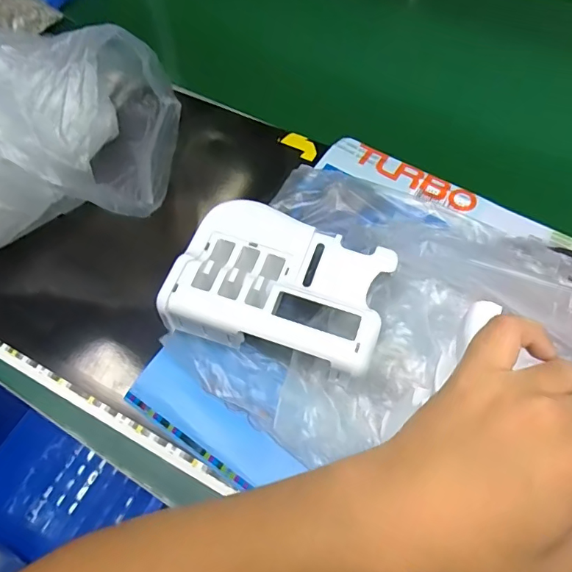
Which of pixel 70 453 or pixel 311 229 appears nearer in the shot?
pixel 311 229

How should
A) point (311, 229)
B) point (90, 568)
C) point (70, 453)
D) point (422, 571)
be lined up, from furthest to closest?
point (70, 453) > point (311, 229) > point (90, 568) > point (422, 571)

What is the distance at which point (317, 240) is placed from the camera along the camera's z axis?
42.7cm

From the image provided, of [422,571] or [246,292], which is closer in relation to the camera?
[422,571]

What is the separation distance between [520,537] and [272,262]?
28.2cm

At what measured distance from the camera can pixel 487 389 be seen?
0.704 ft

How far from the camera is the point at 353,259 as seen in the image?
1.368ft

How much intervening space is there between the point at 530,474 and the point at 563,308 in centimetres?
21.5

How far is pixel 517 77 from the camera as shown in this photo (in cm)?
95.6

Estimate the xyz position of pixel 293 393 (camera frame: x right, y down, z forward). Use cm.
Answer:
(0.6, 8.9, 39.3)

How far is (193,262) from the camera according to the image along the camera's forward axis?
410 millimetres

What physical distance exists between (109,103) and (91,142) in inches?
7.10

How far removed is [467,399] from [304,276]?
217mm

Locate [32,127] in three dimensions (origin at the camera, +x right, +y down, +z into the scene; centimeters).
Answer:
(-20.3, -12.7, 38.1)

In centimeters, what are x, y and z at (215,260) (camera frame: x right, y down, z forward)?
(-6.2, -2.2, 41.8)

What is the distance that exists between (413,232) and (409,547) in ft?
0.944

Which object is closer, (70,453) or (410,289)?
(410,289)

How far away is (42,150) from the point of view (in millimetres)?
374

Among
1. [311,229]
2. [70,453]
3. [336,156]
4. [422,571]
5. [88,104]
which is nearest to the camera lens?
[422,571]

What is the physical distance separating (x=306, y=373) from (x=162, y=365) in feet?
0.427

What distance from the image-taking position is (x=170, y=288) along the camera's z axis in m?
0.394

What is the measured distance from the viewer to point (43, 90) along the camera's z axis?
1.272 ft

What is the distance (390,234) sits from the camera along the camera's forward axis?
0.443m
